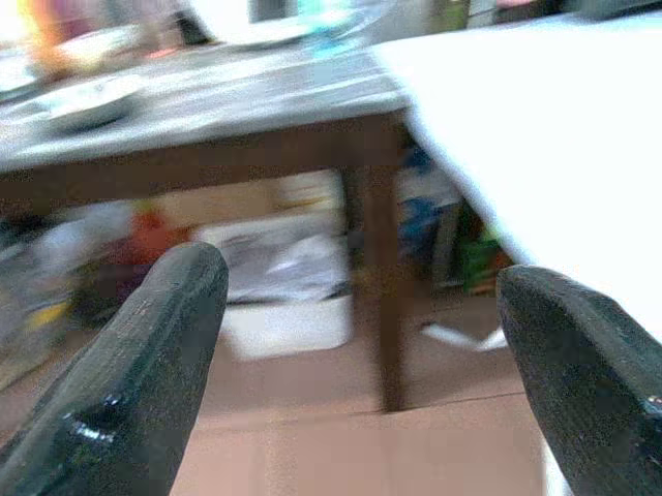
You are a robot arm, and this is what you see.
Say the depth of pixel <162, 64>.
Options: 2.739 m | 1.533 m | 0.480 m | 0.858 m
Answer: 0.858 m
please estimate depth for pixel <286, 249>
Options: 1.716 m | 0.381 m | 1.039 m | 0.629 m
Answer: 1.039 m
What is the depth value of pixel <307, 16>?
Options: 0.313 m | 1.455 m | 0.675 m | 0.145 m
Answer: 0.675 m
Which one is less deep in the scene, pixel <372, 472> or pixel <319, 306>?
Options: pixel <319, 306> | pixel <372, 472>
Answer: pixel <372, 472>
